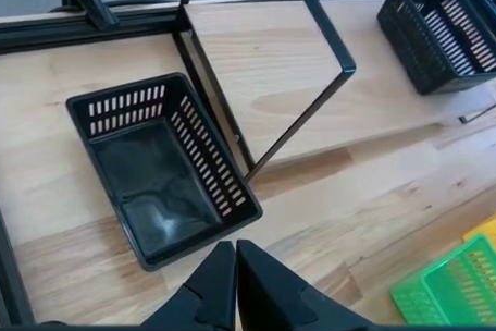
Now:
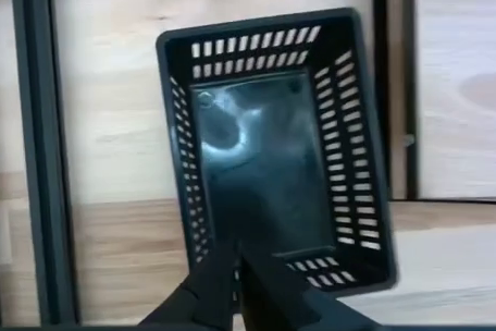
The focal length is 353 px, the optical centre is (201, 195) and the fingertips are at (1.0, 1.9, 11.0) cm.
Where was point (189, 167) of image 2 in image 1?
[109, 193]
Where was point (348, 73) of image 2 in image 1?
[189, 107]
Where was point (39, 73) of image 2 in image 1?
out of view
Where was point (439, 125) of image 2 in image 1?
[250, 125]
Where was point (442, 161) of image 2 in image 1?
[259, 143]
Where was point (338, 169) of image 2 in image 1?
[205, 168]
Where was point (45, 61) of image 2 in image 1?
out of view
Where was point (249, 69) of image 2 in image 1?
[127, 122]
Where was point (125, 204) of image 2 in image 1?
[56, 235]
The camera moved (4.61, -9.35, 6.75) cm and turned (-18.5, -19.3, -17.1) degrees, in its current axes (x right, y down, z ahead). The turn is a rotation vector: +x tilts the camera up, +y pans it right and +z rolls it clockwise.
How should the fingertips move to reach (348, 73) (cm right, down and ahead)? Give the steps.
Same point in image 1: (189, 107)
Lens distortion: small
Without the rotation = (189, 107) rotated by (18.5, 19.3, 17.1) degrees = (372, -19)
Parallax in y = -19 - 73 = -92 px
Pixels from centre = -19 - 195 = -214 px
Depth = (focal length * move down - pixels from centre * move ahead) / parallax = (353 * (-9.35) - (-214) * 6.75) / (-92) = (-3300.55 - (-1444.5)) / (-92) = -1856.05 / (-92) = 20.2 cm
Right of the camera = (x - centre x) * depth / focal length = (348 - 201) * 20.2 / 353 = 8.4 cm
Down from the camera = (y - centre y) * depth / focal length = (73 - 195) * 20.2 / 353 = -7.0 cm
Offset = (right, down, depth) - fingertips = (8.4, -7.0, 20.2) - (1.0, 1.9, 11.0) = (7.4, -8.9, 9.2) cm
Between the fingers? no
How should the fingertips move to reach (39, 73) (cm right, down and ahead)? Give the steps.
Same point in image 1: out of view, so can't triangulate
Depth by eye ~ 22.5 cm
Right of the camera = (x - centre x) * depth / focal length = (39 - 201) * 22.5 / 353 = -10.3 cm
Down from the camera = (y - centre y) * depth / focal length = (73 - 195) * 22.5 / 353 = -7.8 cm
Offset = (right, down, depth) - fingertips = (-10.3, -7.8, 22.5) - (1.0, 1.9, 11.0) = (-11.3, -9.7, 11.5) cm
Between the fingers? no
